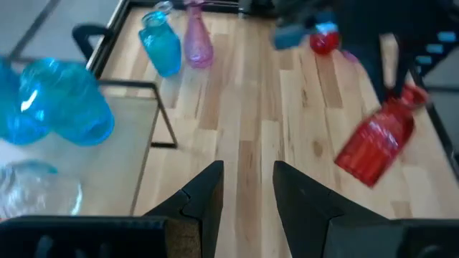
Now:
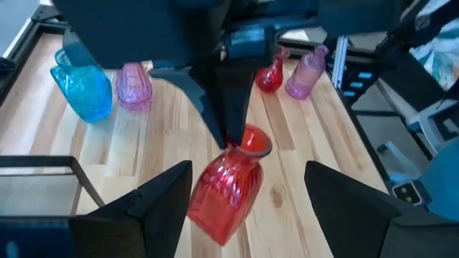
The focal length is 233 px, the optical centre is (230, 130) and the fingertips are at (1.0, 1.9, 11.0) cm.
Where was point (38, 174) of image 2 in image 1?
[131, 97]
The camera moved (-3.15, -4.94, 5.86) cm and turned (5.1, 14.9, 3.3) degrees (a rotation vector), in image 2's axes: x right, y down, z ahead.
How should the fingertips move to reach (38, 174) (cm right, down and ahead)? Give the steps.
In image 1: (131, 97)
Lens distortion: small
Without the rotation = (131, 97) rotated by (-5.1, -14.9, -3.3) degrees = (48, 123)
Disparity in y = 123 - 174 = -51 px
Pixels from centre = 123 - 130 = -7 px
Depth = (focal length * move down - pixels from centre * move ahead) / disparity = (233 * (-4.94) - (-7) * 5.86) / (-51) = (-1151.02 - (-41.02)) / (-51) = -1110 / (-51) = 21.8 cm
Right of the camera ~ -18.3 cm
Down from the camera ~ 4.1 cm
Offset = (right, down, depth) - fingertips = (-18.3, 4.1, 21.8) - (1.0, 1.9, 11.0) = (-19.3, 2.2, 10.8) cm
Is that point where the fingertips would close? no
